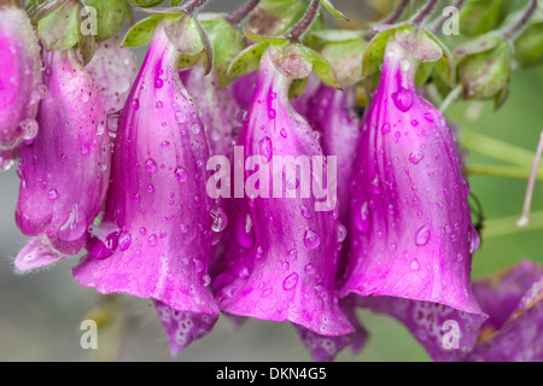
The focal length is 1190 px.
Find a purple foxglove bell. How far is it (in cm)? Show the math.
Location: (158, 200)
Endpoints: (161, 24), (173, 352)
Apparent span = sqrt((173 - 161)**2 + (352 - 24)**2) = 328 px
Physical span ~ 4.9 cm
Depth = focal length * physical span / apparent span = 1190 * 4.9 / 328 = 17.8 cm
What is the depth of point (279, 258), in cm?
18.0
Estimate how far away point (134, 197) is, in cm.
17.7
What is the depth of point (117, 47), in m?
0.189
